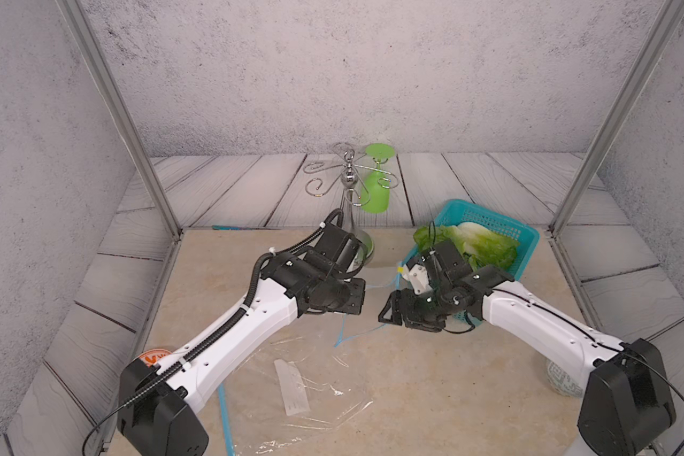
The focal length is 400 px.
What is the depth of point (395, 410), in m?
0.880
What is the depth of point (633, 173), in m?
0.947
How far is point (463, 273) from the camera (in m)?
0.690
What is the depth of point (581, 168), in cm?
110.2
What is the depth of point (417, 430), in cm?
85.5
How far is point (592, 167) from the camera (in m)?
1.074
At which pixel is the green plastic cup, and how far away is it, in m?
(375, 190), 1.083 m
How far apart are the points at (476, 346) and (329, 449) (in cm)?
42.1
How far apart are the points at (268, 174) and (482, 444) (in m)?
0.846
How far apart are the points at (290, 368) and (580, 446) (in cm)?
58.4
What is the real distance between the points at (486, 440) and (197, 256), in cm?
89.5
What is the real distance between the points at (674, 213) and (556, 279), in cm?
33.4
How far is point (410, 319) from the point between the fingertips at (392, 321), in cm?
11.0
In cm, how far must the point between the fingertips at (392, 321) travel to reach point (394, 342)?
14.9
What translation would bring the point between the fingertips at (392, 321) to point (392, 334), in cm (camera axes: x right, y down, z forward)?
1.9, 5.5, 15.0
